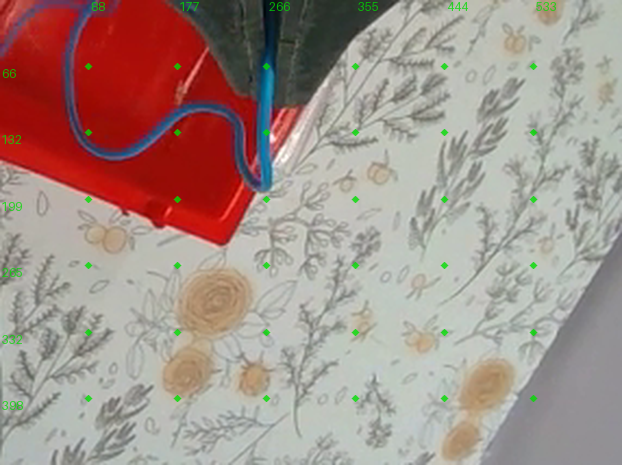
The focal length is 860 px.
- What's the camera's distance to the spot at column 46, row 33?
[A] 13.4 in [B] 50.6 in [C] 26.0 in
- A
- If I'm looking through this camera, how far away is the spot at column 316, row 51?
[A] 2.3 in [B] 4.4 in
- B
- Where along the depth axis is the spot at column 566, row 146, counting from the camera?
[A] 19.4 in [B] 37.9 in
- A
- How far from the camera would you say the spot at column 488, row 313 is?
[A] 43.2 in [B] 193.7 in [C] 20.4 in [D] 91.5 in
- C
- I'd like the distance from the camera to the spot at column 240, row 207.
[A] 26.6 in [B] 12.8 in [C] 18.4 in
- B
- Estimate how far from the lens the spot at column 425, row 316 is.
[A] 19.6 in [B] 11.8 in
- A
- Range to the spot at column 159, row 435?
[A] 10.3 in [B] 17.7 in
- B
